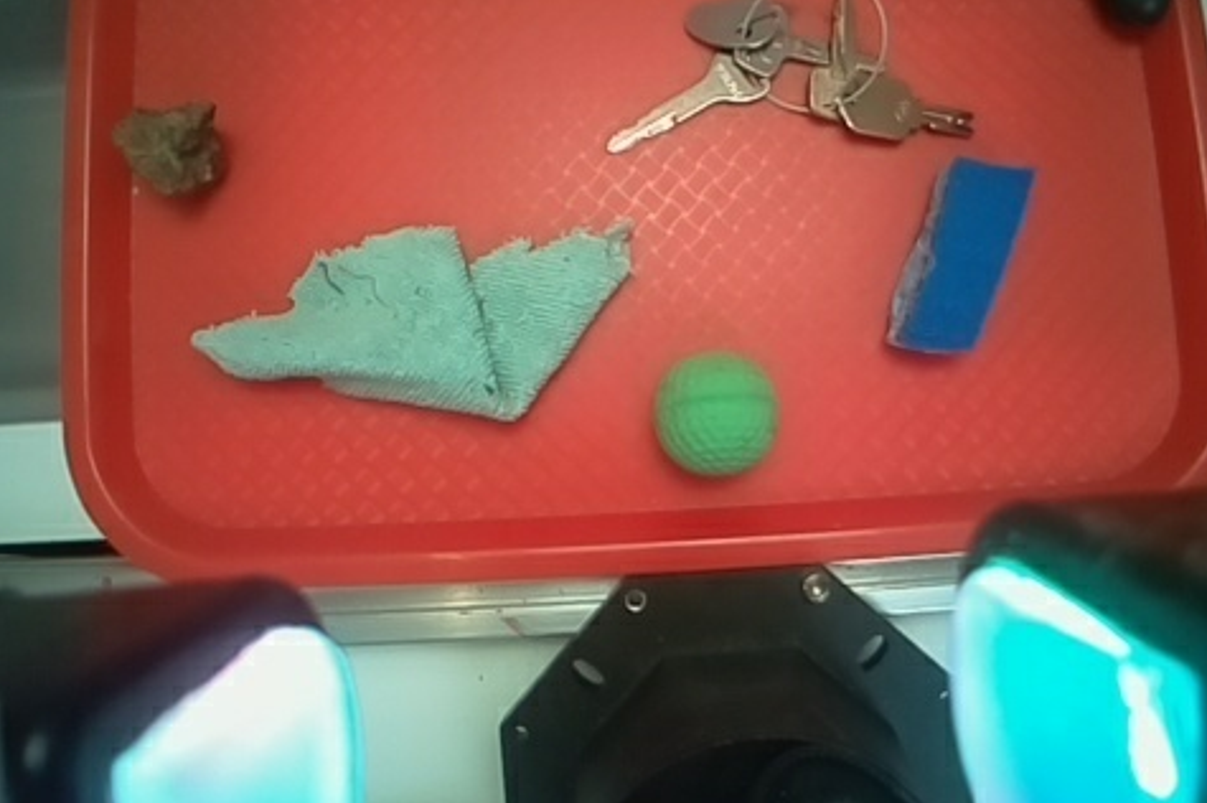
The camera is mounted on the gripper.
is the rock at (x=168, y=148) thinner than 0.078 metres across
(yes/no)
Yes
The tray at (x=524, y=529) — depth, in m?
Roughly 0.286 metres from the viewpoint.
